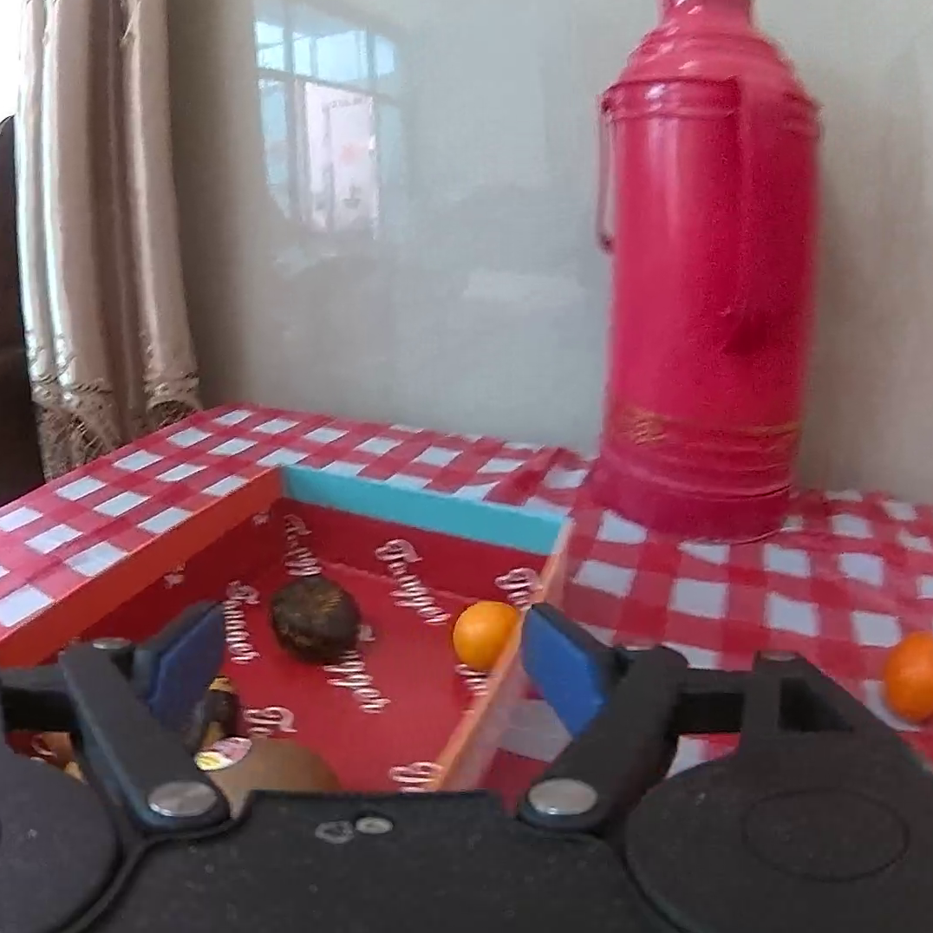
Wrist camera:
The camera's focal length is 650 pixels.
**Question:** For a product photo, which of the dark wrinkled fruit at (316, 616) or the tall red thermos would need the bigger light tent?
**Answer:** The tall red thermos.

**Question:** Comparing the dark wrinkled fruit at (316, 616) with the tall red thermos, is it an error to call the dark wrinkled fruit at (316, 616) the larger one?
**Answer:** Yes.

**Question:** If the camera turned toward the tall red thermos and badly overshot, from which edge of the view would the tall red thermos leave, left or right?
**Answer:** Left.

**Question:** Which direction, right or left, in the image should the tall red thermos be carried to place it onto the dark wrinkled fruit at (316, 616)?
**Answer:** Left.

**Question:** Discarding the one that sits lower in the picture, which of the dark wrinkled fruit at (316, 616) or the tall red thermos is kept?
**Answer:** The tall red thermos.

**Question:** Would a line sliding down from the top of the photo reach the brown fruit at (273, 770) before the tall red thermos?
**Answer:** No.

